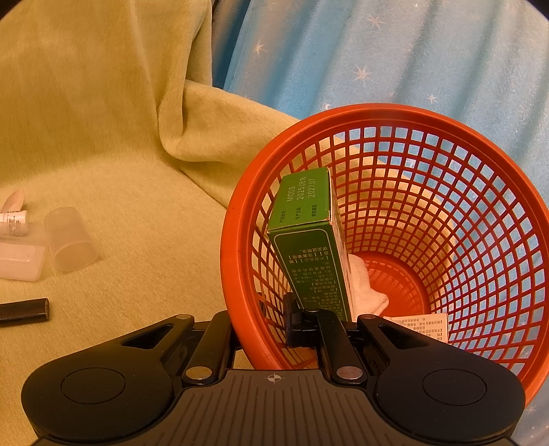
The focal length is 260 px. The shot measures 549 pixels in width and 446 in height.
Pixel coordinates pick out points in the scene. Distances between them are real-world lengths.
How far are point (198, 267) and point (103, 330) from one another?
14.9 cm

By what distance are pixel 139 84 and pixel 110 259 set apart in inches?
11.02

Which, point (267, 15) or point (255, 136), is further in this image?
point (267, 15)

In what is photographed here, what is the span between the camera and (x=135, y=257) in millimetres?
284

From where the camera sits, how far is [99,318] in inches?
7.78

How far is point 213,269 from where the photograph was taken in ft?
1.055

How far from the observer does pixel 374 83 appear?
338 millimetres

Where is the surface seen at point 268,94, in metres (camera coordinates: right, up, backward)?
(-0.016, 0.255, -0.468)

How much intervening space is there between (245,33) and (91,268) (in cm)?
52.1

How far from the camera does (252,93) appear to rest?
1.601 ft

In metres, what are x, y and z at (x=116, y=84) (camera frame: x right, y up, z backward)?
(-0.254, 0.218, -0.304)

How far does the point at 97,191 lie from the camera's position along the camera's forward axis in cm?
34.9

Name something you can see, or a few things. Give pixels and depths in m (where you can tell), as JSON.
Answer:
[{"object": "paper slip", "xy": [421, 326]}, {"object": "white cloth", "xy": [367, 285]}, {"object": "orange mesh basket", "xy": [240, 219]}, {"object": "green box", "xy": [305, 240]}, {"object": "blue starred curtain", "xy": [377, 61], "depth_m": 0.322}]

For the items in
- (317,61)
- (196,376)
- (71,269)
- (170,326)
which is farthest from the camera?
(317,61)

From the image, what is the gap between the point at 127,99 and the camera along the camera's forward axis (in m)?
0.335

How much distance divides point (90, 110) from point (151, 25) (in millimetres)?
173

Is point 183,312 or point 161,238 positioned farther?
point 161,238

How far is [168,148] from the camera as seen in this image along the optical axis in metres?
0.382
